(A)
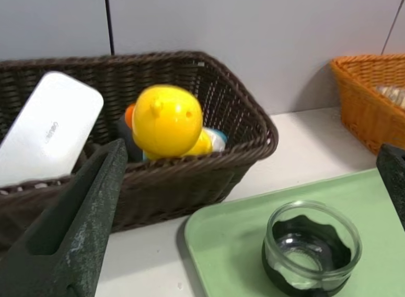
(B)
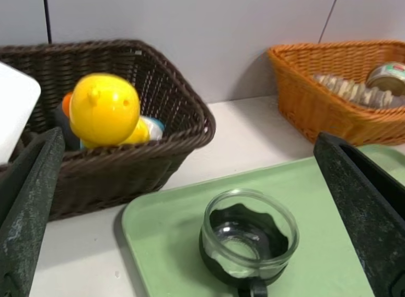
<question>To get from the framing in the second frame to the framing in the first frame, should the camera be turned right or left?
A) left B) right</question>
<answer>A</answer>
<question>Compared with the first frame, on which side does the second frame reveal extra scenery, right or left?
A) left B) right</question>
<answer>B</answer>
